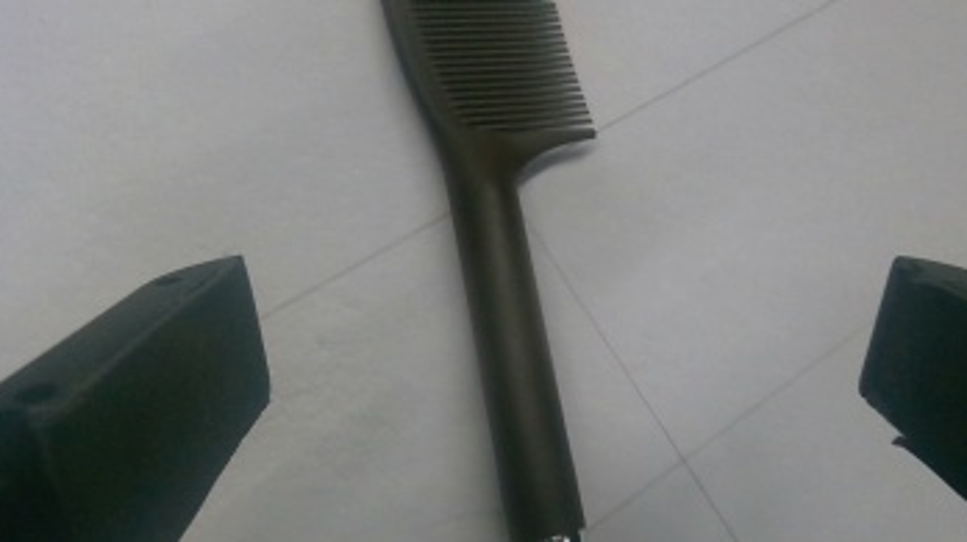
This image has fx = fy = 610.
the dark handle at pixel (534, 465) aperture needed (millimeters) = 17
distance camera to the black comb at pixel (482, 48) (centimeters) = 17.6
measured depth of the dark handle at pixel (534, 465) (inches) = 5.9
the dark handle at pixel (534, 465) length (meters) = 0.095
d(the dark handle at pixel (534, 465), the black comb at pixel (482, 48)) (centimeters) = 12.0
